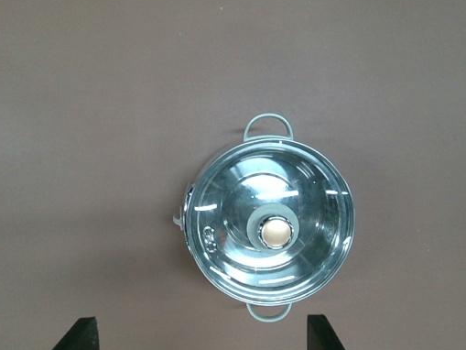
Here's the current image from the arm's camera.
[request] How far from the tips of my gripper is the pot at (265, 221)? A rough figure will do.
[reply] around 31 cm
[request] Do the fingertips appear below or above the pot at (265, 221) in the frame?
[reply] below
